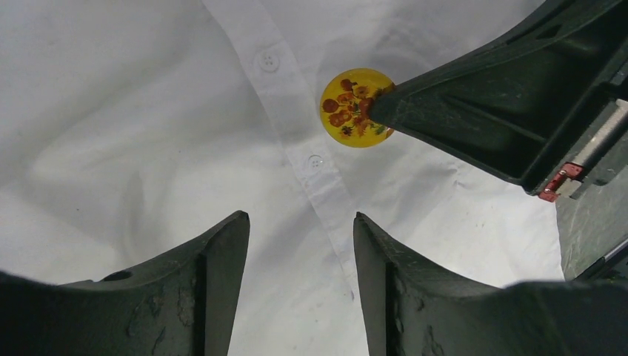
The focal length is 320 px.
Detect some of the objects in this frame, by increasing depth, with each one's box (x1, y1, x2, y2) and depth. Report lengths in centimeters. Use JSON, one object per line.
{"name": "yellow round lid", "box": [320, 68, 394, 148], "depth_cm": 16.8}
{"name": "white button-up shirt", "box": [0, 0, 562, 356], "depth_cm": 17.0}

